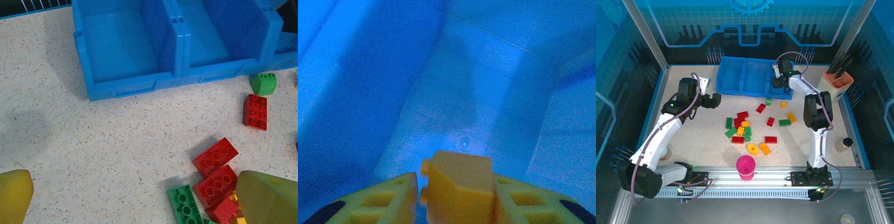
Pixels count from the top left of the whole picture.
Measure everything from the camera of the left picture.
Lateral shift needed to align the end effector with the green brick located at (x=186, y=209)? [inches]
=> Roughly 3.0 inches to the right.
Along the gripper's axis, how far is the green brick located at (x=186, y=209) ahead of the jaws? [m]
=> Approx. 0.125 metres.
